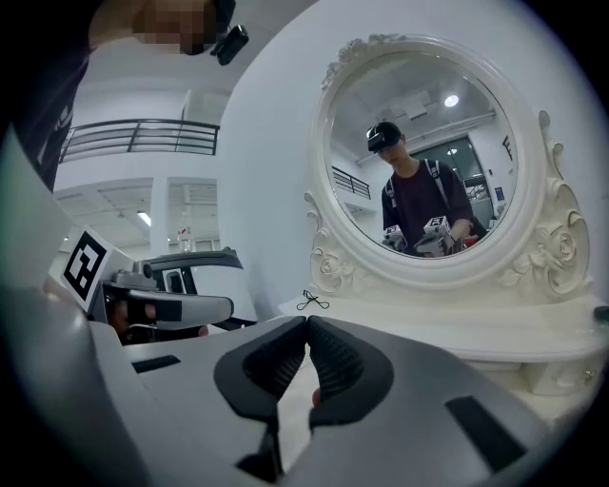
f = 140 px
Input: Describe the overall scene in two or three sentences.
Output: A gripper with dark, ridged jaws reaches toward a white vanity table with an ornate mirror, and a small dark wire-like item lies on the tabletop. The mirror reflects a person in a dark shirt and a cap with a device mounted on the front. Another gripper with a black-and-white square marker is at the left, and behind it are white walls and an upper level with a dark railing.
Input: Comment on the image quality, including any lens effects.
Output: The image has strong fisheye distortion with dark corners, and it looks a little soft.
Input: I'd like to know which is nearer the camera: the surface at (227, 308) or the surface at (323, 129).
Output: the surface at (227, 308)
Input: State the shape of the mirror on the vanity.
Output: The mirror is rounded, roughly an oval.
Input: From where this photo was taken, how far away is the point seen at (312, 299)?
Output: 0.386 meters
